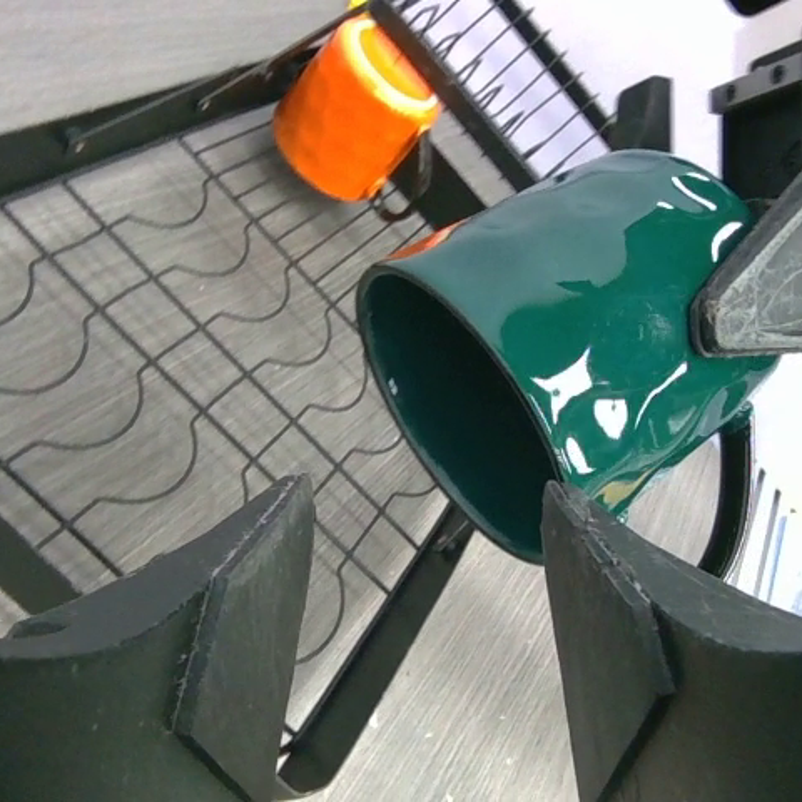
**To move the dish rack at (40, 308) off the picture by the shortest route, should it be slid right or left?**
left

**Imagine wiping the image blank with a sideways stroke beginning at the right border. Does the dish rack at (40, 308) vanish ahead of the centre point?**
no

